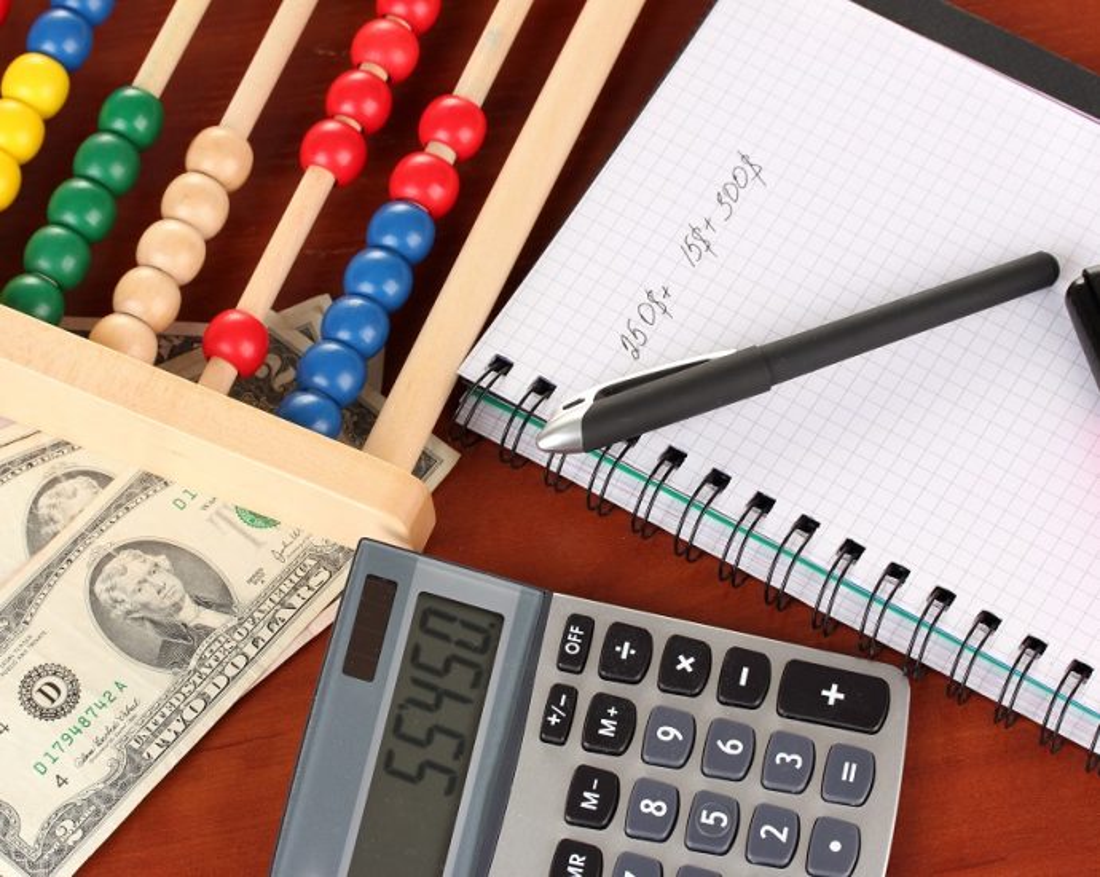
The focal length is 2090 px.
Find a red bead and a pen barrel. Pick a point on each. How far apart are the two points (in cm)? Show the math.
Red bead: at (386, 48), depth: about 53.5 cm
Pen barrel: at (907, 316), depth: about 50.2 cm
Offset across the image: about 14.6 cm
Depth offset = 53.5 - 50.2 = 3.3 cm
Total distance = sqrt(offset across the image^2 + depth offset^2) = sqrt(14.6^2 + 3.3^2) = 15.0 cm
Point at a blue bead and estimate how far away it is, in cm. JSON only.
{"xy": [332, 372], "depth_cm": 50.4}
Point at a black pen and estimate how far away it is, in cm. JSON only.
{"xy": [777, 357], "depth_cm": 49.6}
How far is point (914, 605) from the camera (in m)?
0.489
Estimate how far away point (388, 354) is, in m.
0.532
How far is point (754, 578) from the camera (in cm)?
50.7
